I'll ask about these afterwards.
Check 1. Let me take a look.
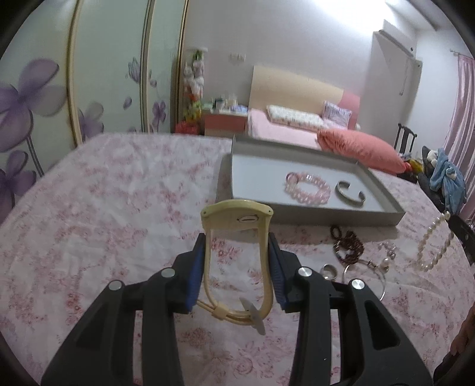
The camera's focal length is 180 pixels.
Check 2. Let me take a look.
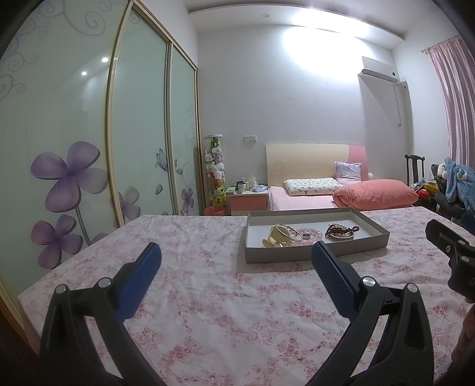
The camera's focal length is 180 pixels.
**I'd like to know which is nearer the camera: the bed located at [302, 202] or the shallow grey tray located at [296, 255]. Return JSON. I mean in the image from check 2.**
{"result": "shallow grey tray"}

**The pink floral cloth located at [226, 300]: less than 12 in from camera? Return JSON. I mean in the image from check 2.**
{"result": true}

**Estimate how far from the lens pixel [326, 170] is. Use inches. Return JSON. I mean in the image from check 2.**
{"result_in": 86.8}

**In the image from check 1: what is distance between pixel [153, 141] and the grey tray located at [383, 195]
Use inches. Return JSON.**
{"result_in": 21.1}

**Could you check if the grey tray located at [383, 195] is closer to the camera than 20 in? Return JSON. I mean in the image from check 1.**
{"result": true}

